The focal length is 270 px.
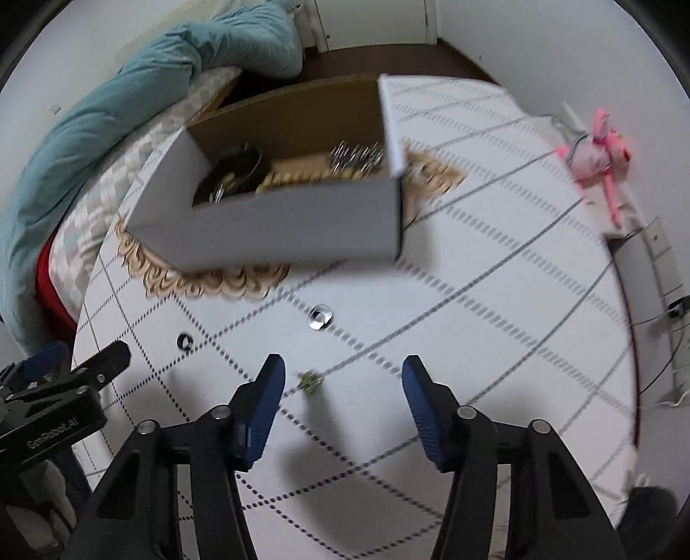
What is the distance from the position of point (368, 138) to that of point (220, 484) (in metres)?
0.242

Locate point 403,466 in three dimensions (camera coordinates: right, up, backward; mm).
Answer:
(33, -95, -120)

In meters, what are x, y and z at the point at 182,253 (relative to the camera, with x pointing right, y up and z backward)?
(-0.116, 0.028, -0.165)

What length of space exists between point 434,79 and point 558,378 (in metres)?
0.372

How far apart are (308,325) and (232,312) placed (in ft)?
0.189

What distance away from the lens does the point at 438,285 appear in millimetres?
155

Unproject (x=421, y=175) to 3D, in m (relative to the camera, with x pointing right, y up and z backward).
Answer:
(0.062, 0.093, -0.191)

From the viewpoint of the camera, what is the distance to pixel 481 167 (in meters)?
0.186

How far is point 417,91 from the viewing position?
247 mm

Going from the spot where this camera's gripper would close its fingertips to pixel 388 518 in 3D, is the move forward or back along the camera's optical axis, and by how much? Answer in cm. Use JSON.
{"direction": "back", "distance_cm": 2.1}

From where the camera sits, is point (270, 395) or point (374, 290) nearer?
point (270, 395)

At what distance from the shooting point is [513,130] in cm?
20.0

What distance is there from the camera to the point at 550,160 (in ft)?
0.584

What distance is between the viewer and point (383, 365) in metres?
0.144

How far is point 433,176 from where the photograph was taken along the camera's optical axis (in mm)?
189

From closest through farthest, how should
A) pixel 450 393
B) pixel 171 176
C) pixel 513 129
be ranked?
pixel 450 393
pixel 171 176
pixel 513 129

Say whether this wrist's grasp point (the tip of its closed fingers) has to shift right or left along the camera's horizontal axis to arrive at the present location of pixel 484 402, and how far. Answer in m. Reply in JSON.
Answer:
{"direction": "right", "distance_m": 0.078}

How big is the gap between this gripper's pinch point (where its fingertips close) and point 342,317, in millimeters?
37

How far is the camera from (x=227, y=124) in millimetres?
182

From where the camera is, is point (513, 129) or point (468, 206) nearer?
point (468, 206)

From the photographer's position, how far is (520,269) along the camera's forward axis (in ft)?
0.488

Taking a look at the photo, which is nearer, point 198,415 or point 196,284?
point 198,415

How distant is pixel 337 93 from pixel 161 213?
16.5 cm

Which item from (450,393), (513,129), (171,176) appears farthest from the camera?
(513,129)

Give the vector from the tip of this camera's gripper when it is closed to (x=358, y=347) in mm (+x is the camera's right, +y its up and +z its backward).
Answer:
(8, 5, -21)

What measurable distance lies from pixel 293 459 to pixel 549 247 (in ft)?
0.728

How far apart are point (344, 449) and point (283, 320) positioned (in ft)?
0.285
